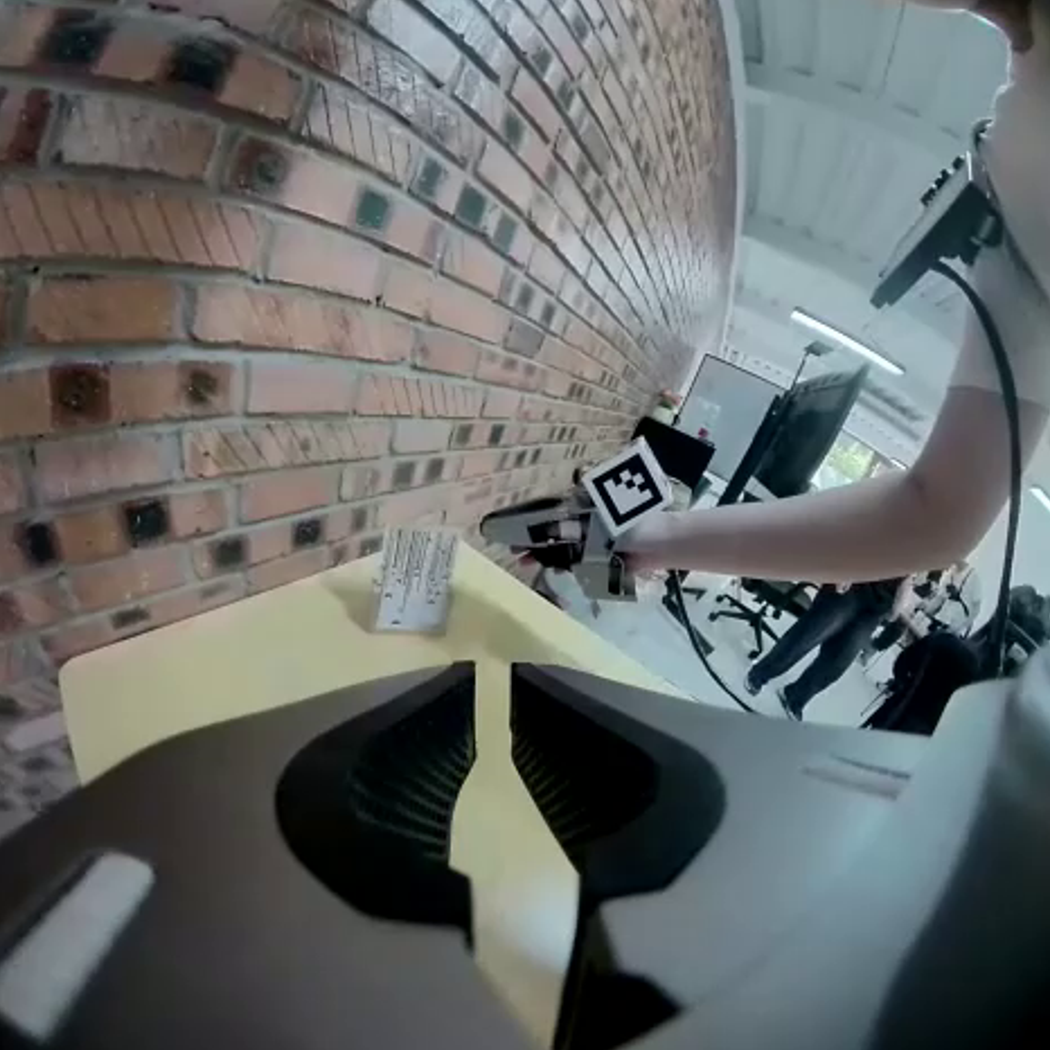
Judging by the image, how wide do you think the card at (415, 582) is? 8.4 cm wide.
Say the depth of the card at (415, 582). Its depth is about 39.9 cm.
